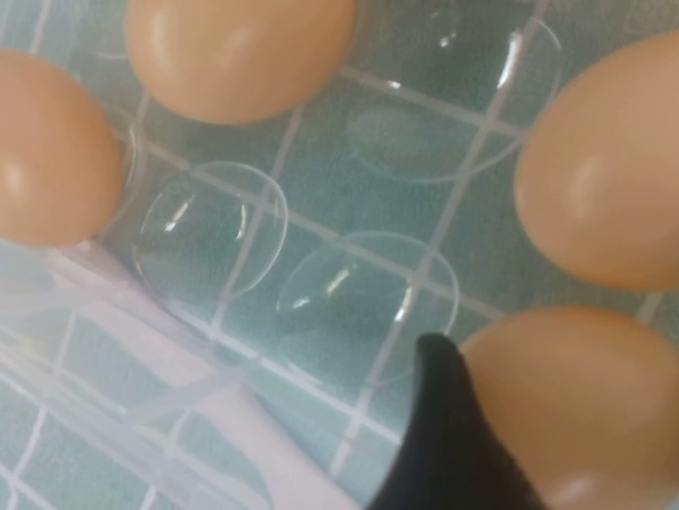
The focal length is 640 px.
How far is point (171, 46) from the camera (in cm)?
12.1
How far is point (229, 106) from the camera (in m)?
0.129
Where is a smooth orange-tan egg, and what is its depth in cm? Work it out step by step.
Location: (597, 188)
Endpoints: (597, 65), (597, 282)
Apparent size = 282 − 65 = 217 px
Physical size ≈ 3.7 cm
Depth = focal length × physical size / apparent size = 640 × 3.7 / 217 = 10.9 cm
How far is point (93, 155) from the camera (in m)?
0.145
